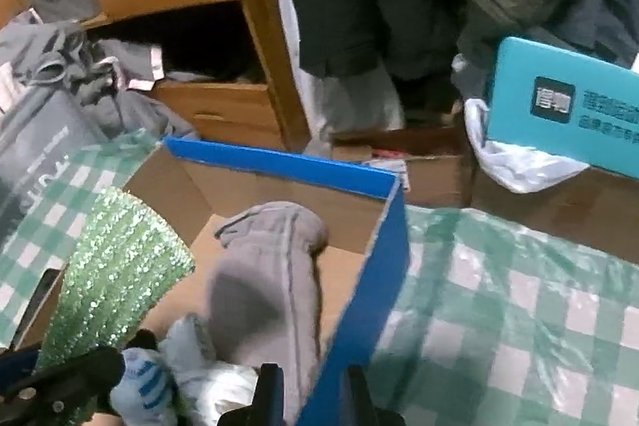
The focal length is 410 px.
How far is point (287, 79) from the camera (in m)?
0.797
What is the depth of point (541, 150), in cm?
43.9
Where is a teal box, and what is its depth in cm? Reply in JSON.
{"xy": [564, 103], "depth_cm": 38.7}
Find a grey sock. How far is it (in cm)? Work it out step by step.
Location: (263, 314)
Endpoints: (208, 306), (319, 314)
Apparent size = √((319 - 208)² + (314 - 306)²) = 111 px
Actual size ≈ 8.6 cm
Depth = focal length × actual size / apparent size = 410 × 8.6 / 111 = 31.8 cm
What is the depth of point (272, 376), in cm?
11.3
